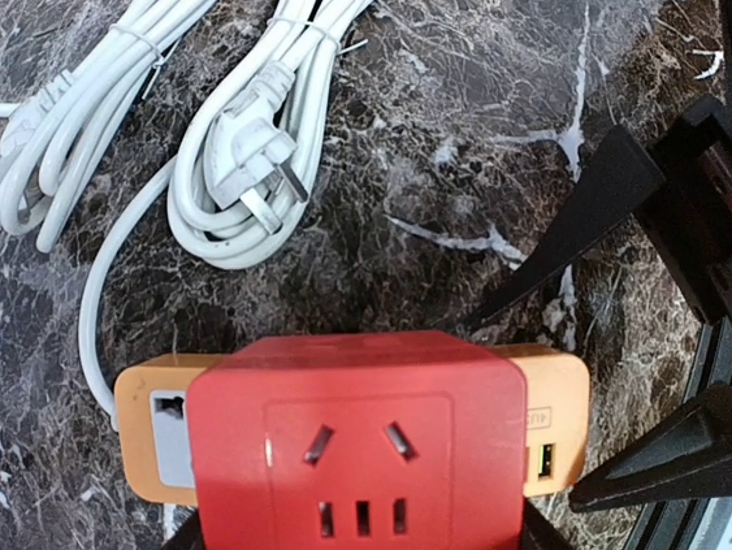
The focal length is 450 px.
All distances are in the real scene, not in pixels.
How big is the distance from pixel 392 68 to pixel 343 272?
3.75 inches

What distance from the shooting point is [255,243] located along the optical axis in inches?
6.23

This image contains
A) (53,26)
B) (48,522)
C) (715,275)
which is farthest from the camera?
(53,26)

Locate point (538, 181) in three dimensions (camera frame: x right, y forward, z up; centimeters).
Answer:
(7.8, 19.0, 4.2)

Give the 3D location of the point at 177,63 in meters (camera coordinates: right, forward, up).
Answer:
(-0.086, 0.176, 0.097)

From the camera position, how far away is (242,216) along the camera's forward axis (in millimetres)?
153

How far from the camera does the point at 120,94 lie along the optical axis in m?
0.147

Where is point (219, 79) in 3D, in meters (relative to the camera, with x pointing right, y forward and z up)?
(-0.064, 0.177, 0.086)

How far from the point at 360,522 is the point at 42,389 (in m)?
0.164

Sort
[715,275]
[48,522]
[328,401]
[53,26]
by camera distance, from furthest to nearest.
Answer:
[53,26]
[48,522]
[715,275]
[328,401]

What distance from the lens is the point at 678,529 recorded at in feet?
0.596

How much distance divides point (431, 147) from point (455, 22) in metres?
0.073

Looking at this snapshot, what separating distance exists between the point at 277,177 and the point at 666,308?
0.195 metres

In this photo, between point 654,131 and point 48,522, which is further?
point 654,131

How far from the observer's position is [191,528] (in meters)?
0.074

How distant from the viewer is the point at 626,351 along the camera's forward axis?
18.7 cm

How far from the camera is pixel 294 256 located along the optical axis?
17.4 centimetres

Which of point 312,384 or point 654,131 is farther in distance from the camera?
point 654,131

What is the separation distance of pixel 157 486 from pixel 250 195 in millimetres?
105

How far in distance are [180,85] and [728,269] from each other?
0.699ft

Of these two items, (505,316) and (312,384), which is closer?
(312,384)

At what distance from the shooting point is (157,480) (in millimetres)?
128

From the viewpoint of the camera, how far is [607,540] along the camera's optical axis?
17.6cm
